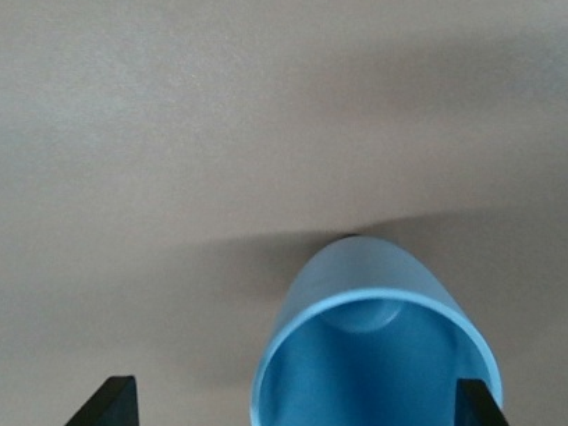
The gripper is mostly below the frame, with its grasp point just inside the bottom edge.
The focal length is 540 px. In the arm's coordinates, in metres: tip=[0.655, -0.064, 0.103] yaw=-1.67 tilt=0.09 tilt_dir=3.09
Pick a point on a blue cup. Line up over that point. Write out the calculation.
Blue cup: at (371, 347)
Going straight down, the gripper lands at: (308, 297)
Gap right in the image ≈ 0.029 m
Gap up in the image ≈ -0.019 m
Image right, in the arm's axes = (cos(yaw), sin(yaw)) = (cos(-1.67), sin(-1.67)) = (-0.099, -0.995)
Image up, in the arm's axes = (-sin(yaw), cos(yaw)) = (0.995, -0.099)
Move = gap right × image right + gap up × image up = 0.029 × (-0.099, -0.995) + (-0.019) × (0.995, -0.099) = (-0.022, -0.027) m
New position = tip + move = (0.655, -0.064) + (-0.022, -0.027) = (0.633, -0.091) m
Distance to move = √((-0.022)² + (-0.027)²) = 0.035 m
Lined up to begin with (within 0.02 m)? 0.035 ≥ 0.02, so no
